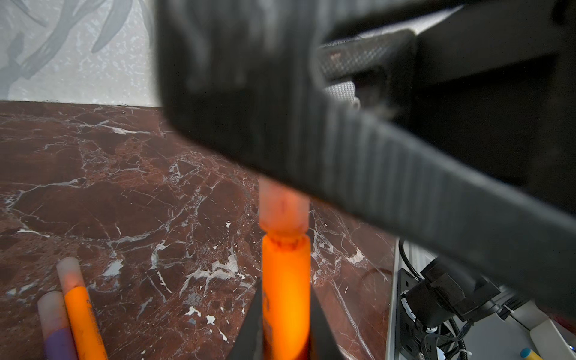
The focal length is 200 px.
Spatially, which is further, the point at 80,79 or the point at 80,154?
the point at 80,79

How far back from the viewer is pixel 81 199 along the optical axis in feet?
0.904

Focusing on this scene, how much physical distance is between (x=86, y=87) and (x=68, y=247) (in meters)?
0.388

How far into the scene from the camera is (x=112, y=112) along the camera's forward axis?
44.3 centimetres

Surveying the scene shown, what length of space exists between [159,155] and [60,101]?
0.239 metres

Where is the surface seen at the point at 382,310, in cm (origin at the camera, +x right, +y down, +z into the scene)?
(17.6, 22.5, 37.1)

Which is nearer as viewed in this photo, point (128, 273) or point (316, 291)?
point (128, 273)

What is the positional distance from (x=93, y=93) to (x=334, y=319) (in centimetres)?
65.9

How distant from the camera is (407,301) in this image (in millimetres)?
383

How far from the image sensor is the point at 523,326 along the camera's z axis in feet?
1.758

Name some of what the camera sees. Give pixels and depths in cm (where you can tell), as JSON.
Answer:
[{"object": "pale pen cap", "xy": [283, 212]}, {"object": "upright orange pen", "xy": [286, 299], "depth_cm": 5.6}]

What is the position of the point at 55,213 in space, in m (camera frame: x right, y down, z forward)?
(-0.286, 0.040, 0.248)

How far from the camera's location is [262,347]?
6.4cm

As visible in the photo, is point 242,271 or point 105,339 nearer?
point 105,339

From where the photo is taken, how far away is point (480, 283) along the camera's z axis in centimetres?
30.4

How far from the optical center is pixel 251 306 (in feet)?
0.253

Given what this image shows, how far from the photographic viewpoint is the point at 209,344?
221mm

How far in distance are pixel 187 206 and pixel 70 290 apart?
6.56 inches
